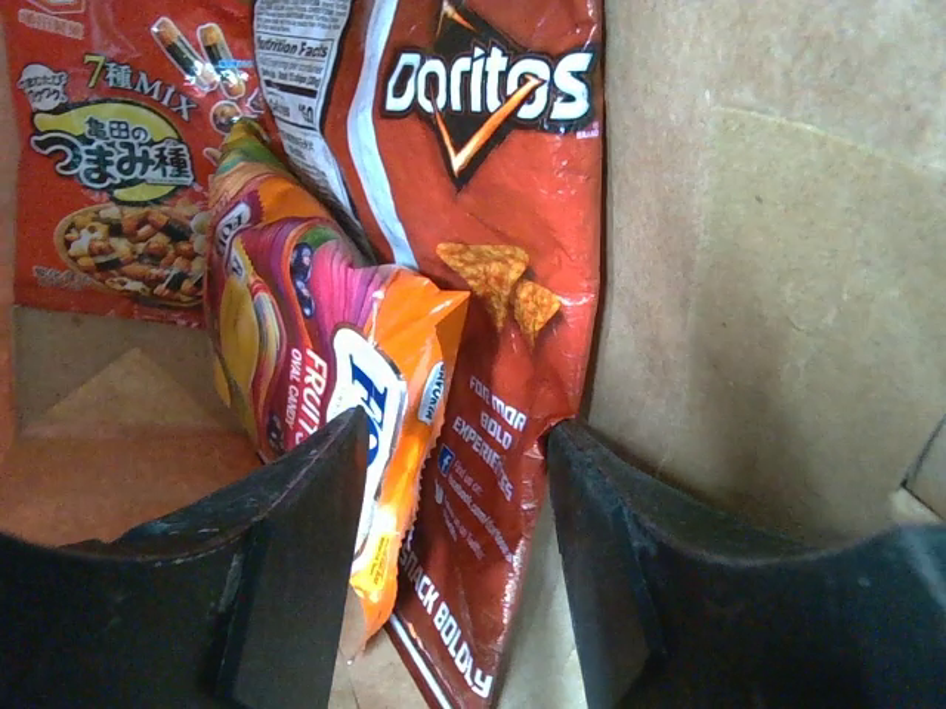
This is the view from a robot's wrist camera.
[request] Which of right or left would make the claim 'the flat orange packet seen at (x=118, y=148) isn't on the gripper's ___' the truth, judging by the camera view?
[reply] right
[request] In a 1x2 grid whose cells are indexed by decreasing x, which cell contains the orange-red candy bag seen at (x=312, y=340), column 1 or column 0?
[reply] column 1
